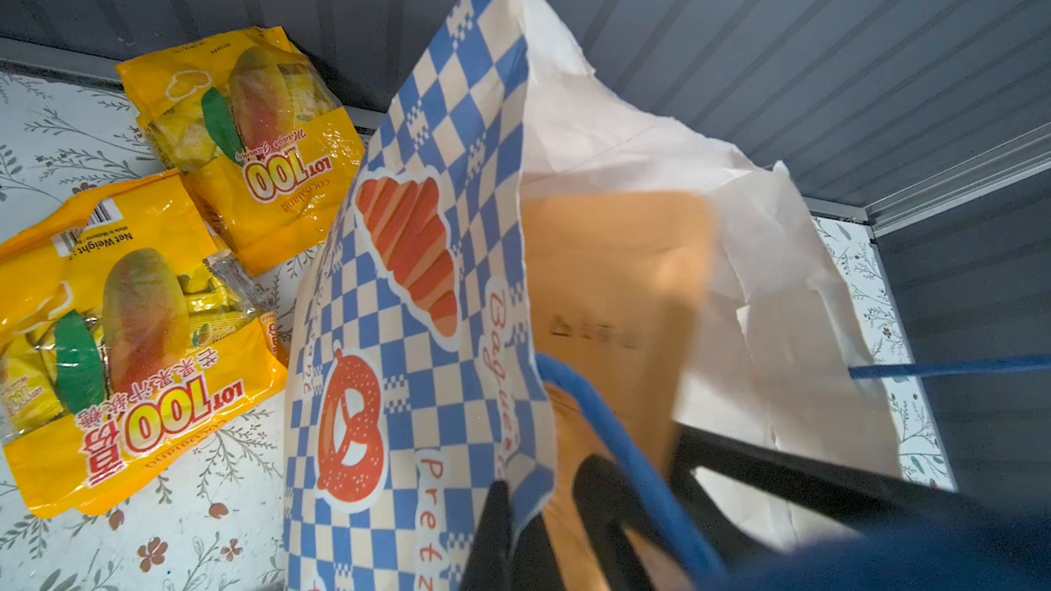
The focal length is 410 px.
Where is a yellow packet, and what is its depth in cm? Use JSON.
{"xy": [104, 375], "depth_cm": 24.1}
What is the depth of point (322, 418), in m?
0.159
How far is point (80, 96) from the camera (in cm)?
34.0
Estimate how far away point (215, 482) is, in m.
0.289
